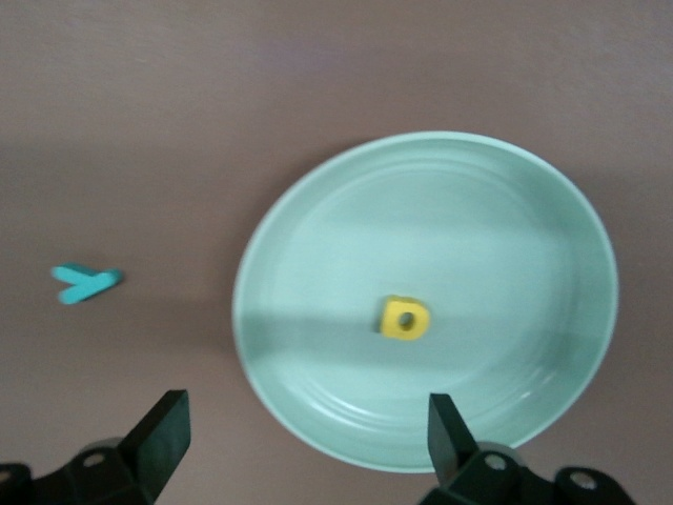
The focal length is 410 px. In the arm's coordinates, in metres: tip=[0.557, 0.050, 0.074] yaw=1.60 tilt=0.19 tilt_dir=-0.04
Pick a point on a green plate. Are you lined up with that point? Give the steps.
Green plate: at (461, 223)
Where the gripper would land: (320, 319)
Gap right in the picture ≈ 0.076 m
Gap up in the picture ≈ 0.056 m
Picture right, in the arm's axes = (cos(yaw), sin(yaw)) = (cos(1.60), sin(1.60)) = (-0.029, 1.000)
Picture up, in the arm's axes = (-sin(yaw), cos(yaw)) = (-1.000, -0.029)
Move = gap right × picture right + gap up × picture up = 0.076 × (-0.029, 1.000) + 0.056 × (-1.000, -0.029) = (-0.058, 0.074) m
New position = tip + move = (0.557, 0.050) + (-0.058, 0.074) = (0.499, 0.124) m
Length of the move = √((-0.058)² + 0.074²) = 0.094 m
Lined up (within 0.02 m)? 0.094 ≥ 0.02, so no
